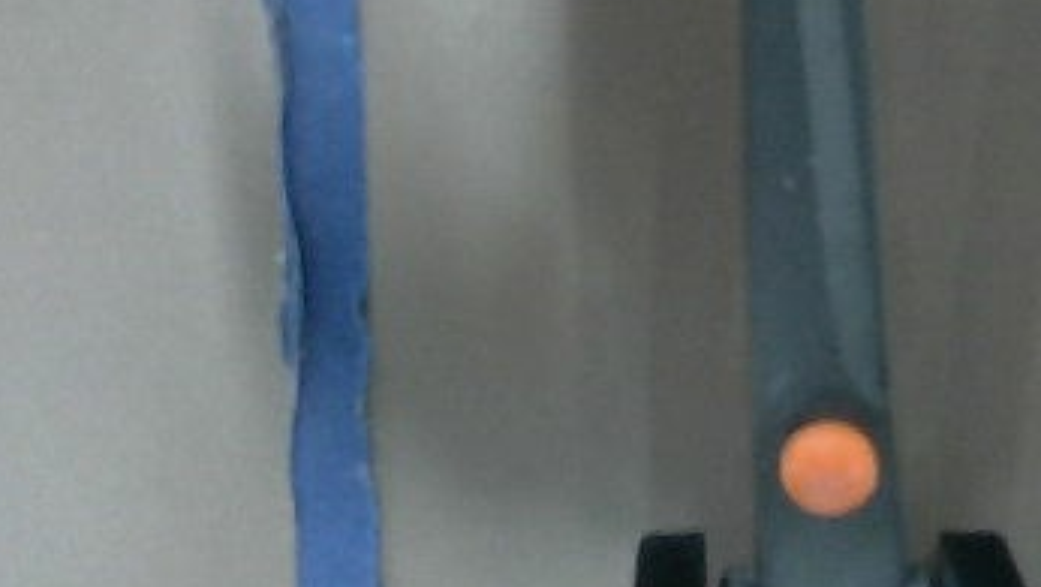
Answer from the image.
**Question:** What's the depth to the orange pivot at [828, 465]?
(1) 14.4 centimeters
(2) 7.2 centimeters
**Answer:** (1) 14.4 centimeters

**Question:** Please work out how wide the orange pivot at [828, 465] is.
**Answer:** 1.0 centimeters.

